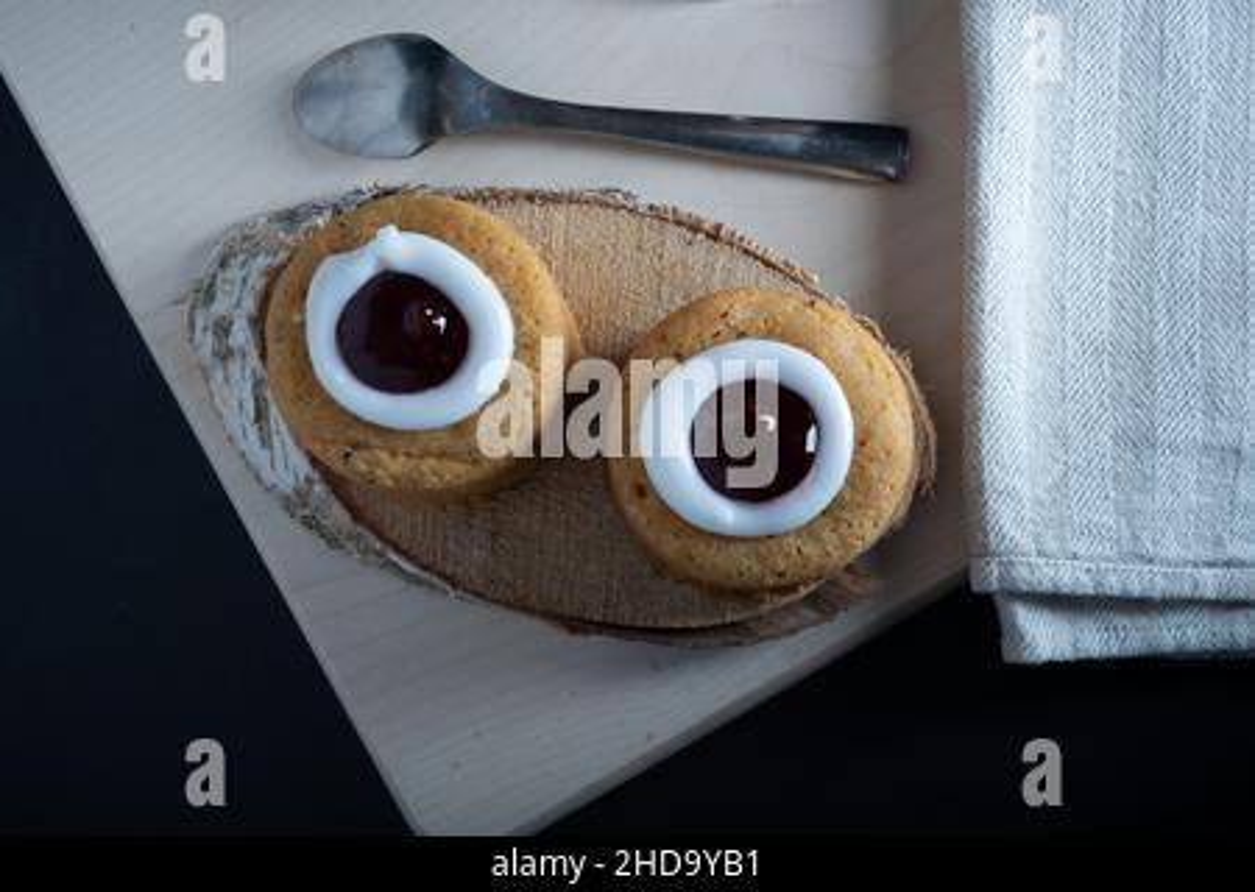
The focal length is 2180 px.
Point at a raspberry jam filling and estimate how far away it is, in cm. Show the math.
Position in the image: (402, 333)
Edge pixels: (338, 319), (467, 349)
Apparent size = sqrt((467 - 338)**2 + (349 - 319)**2) = 132 px
Physical size ~ 2.6 cm
Depth = focal length * physical size / apparent size = 2180 * 2.6 / 132 = 42.9 cm
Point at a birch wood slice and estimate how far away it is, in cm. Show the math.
Position in the image: (564, 497)
Edge pixels: (191, 308), (849, 581)
Apparent size = sqrt((849 - 191)**2 + (581 - 308)**2) = 712 px
Physical size ~ 15.1 cm
Depth = focal length * physical size / apparent size = 2180 * 15.1 / 712 = 46.2 cm
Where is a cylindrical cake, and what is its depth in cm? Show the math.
Position in the image: (363, 430)
Edge pixels: (350, 478), (475, 207)
Apparent size = sqrt((475 - 350)**2 + (478 - 207)**2) = 298 px
Physical size ~ 6.0 cm
Depth = focal length * physical size / apparent size = 2180 * 6.0 / 298 = 43.9 cm
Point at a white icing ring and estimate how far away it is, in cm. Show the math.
Position in the image: (679, 436)
Edge pixels: (640, 444), (852, 427)
Apparent size = sqrt((852 - 640)**2 + (444 - 427)**2) = 213 px
Physical size ~ 4.2 cm
Depth = focal length * physical size / apparent size = 2180 * 4.2 / 213 = 43.0 cm
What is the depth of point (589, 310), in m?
0.459
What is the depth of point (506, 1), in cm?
49.9
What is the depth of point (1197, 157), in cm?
47.6
